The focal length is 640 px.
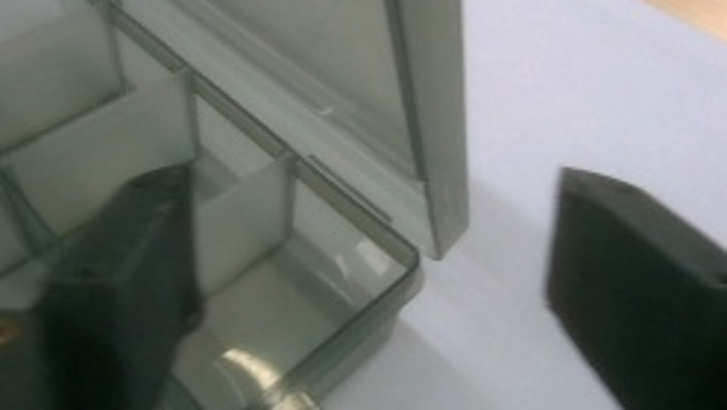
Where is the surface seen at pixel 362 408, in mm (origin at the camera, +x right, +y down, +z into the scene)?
(-1, 56, 180)

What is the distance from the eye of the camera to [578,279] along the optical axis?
0.10 m

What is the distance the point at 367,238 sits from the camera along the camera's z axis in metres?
0.17

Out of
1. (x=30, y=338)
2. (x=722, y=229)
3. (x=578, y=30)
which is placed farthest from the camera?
(x=578, y=30)

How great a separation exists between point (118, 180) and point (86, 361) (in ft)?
0.47

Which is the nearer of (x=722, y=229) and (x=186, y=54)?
(x=186, y=54)

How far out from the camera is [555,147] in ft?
0.83

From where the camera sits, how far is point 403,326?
198 millimetres

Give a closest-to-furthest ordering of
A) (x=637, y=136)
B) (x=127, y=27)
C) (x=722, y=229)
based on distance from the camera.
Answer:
(x=127, y=27), (x=722, y=229), (x=637, y=136)

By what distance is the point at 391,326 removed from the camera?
0.20 m

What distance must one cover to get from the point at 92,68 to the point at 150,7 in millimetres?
34

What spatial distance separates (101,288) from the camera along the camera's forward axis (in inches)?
2.63

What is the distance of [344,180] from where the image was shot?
0.18 meters

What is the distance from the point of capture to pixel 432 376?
18.9 centimetres

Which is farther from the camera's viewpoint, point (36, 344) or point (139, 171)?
point (139, 171)

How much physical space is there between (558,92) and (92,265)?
24.1cm

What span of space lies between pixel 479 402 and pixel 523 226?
0.07 meters

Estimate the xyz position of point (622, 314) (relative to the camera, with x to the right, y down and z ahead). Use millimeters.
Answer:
(33, 14, 86)

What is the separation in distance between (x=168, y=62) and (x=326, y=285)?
0.09 metres

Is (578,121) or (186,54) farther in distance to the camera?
(578,121)

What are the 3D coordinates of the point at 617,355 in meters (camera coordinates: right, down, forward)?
(0.033, 0.020, 0.088)

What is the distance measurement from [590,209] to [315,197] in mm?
101

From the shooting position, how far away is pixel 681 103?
280 mm
